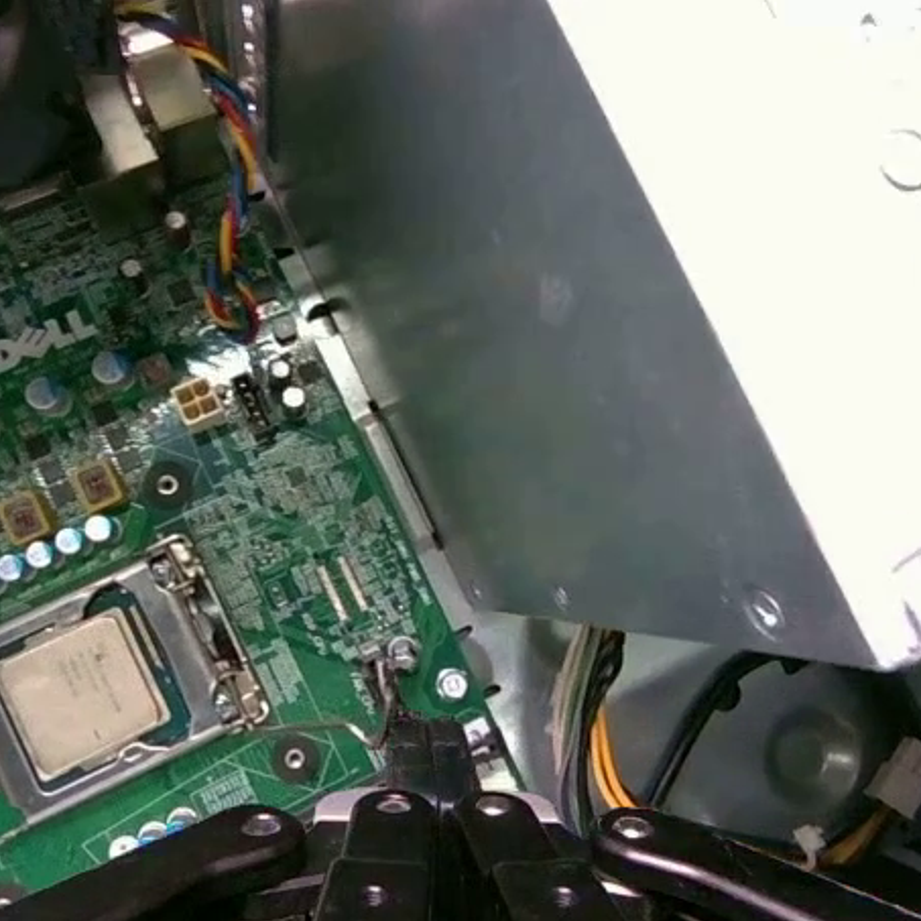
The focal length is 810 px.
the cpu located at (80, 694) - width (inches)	1.3
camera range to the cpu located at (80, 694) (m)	0.190
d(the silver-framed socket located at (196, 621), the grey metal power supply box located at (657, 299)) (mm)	150
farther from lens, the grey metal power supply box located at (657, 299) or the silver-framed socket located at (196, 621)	silver-framed socket
